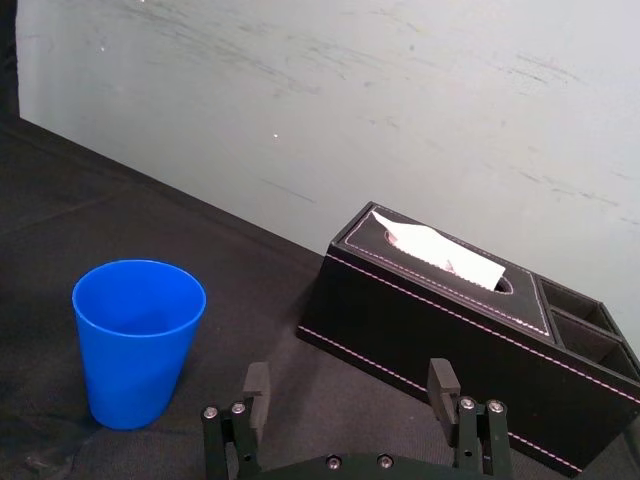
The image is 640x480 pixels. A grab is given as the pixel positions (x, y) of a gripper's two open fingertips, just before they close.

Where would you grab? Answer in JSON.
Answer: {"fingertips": [[48, 331], [216, 335]]}

